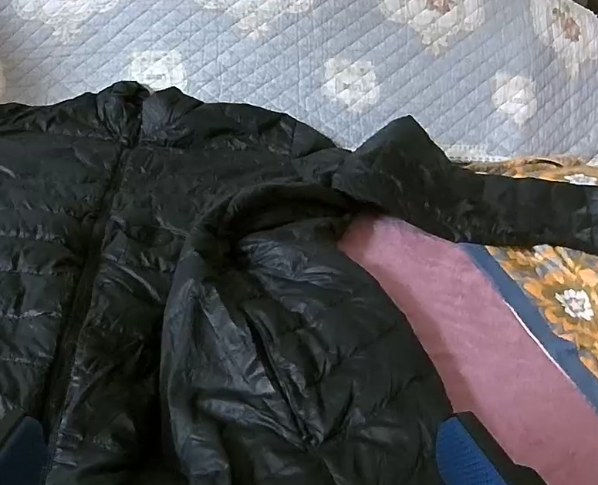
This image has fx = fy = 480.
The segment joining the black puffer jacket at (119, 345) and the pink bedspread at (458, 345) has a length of 10.1 in.
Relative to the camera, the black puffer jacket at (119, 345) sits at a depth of 11.5 in.
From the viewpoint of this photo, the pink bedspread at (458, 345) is 14.1 in away.
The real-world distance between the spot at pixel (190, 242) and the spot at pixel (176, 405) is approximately 5.4 in.
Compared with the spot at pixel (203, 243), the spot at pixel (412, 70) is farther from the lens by 14.0 in.
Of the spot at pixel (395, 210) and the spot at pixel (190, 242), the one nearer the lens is the spot at pixel (190, 242).
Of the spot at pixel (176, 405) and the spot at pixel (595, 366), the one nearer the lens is the spot at pixel (176, 405).
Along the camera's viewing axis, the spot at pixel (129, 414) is 9.9 in out.
